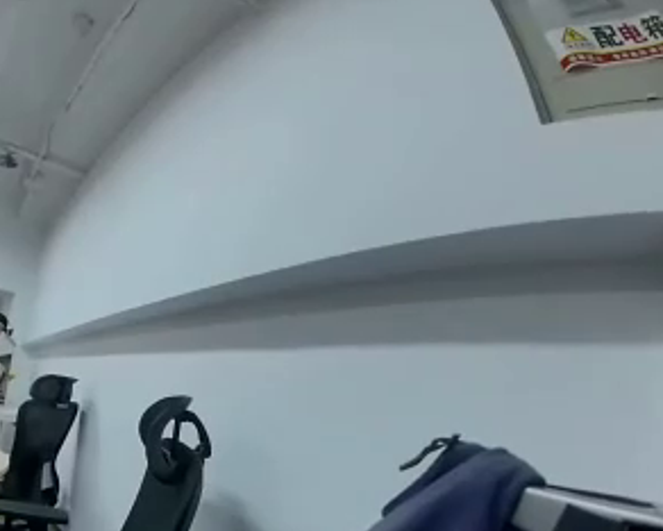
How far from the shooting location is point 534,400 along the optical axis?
56.7 centimetres

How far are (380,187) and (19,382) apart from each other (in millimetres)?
4052

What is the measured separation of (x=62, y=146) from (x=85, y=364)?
183.9cm

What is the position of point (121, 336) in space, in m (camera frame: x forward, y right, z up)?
(1.542, -1.078, -0.321)

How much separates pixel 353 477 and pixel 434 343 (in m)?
0.343

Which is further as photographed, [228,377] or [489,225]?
[228,377]

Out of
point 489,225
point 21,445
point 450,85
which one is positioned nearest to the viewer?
point 489,225

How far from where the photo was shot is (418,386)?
2.258 feet

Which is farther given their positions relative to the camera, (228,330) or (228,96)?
(228,96)

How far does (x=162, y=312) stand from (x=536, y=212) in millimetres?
1236

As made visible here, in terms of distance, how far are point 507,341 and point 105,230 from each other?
6.595 feet

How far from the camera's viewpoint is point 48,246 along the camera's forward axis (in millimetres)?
2963

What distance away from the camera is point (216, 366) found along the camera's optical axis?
1.049 m

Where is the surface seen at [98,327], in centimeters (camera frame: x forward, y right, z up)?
(159.4, -126.1, -27.8)

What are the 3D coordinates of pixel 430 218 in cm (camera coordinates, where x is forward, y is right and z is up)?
(65.3, 17.6, 8.6)

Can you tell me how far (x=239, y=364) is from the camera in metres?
0.998

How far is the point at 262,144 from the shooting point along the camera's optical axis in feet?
3.527

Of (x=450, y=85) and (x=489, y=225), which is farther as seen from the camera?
(x=450, y=85)

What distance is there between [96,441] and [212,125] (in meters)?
1.683

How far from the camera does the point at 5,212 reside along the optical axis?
2.916m

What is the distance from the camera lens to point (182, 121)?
156.3cm

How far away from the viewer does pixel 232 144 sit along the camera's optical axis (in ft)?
3.896

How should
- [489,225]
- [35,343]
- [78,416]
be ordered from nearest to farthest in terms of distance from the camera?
1. [489,225]
2. [78,416]
3. [35,343]
